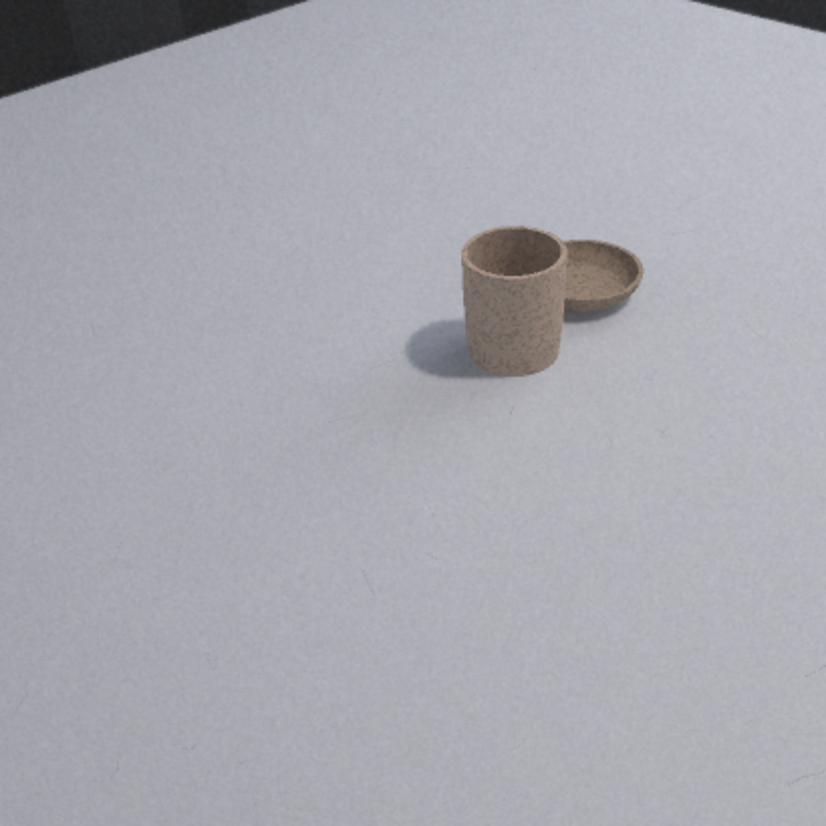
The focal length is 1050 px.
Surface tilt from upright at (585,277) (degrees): 90
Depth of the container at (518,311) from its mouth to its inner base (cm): 4
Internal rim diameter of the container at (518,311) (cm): 4
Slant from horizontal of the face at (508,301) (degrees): 89
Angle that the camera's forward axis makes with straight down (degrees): 51
